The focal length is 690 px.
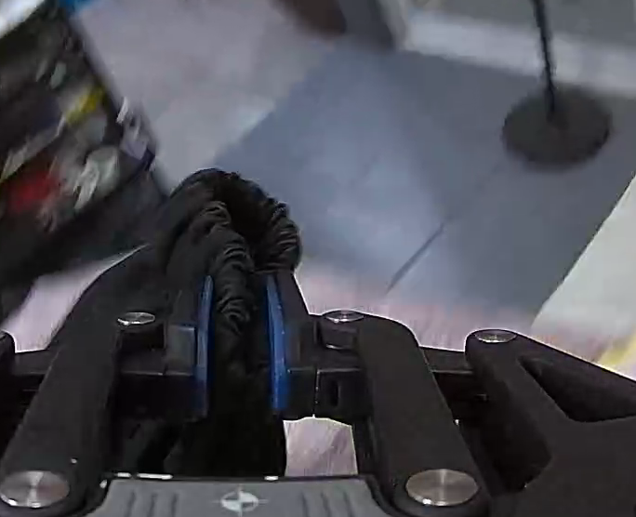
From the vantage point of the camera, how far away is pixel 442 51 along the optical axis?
6.551 feet

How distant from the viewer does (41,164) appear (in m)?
0.882

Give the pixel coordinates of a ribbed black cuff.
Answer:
[244, 243]

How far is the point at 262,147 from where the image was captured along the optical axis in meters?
1.990

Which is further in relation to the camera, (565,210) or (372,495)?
(565,210)

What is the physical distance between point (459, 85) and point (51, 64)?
1.256 metres

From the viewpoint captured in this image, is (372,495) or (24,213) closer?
(372,495)

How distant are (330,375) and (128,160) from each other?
887 millimetres

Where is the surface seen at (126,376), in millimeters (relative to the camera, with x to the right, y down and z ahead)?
(-25, 16, 89)

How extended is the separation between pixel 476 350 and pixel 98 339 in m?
0.052

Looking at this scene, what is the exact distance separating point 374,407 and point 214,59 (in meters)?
2.612

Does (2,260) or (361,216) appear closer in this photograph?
(2,260)

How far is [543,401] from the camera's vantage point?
0.079 m

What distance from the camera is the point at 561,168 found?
148.7 centimetres

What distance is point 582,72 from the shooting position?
1.632 metres

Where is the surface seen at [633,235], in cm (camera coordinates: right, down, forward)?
(63.1, -2.5, 129.0)

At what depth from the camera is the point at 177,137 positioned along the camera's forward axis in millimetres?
2232

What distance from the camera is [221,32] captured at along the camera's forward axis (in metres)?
2.680
